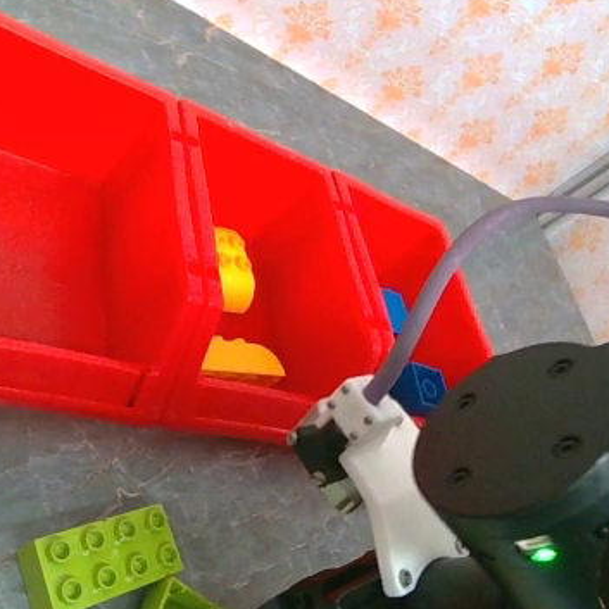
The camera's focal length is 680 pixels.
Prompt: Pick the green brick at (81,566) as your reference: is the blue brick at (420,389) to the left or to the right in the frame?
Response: right

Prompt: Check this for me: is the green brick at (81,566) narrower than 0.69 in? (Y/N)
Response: N

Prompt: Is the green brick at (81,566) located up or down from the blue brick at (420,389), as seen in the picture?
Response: down

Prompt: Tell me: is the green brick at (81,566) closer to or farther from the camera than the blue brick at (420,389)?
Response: closer

